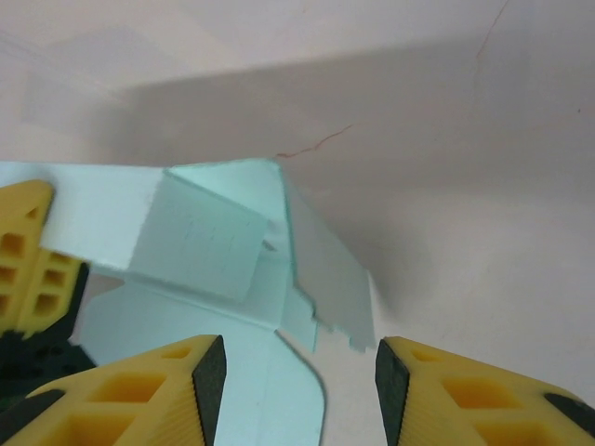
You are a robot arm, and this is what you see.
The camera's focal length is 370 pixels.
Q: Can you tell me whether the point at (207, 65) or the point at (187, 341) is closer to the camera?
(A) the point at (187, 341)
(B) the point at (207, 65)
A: (A) the point at (187, 341)
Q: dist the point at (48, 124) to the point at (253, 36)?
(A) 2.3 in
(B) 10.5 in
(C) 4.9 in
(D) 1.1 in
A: (B) 10.5 in
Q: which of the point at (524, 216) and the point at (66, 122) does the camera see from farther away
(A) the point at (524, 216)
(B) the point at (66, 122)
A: (B) the point at (66, 122)
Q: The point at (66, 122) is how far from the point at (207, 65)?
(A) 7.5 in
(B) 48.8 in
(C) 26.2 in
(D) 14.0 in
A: (A) 7.5 in
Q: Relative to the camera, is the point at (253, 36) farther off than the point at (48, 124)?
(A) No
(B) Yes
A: (A) No
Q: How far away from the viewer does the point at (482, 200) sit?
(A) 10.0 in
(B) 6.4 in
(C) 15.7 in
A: (B) 6.4 in
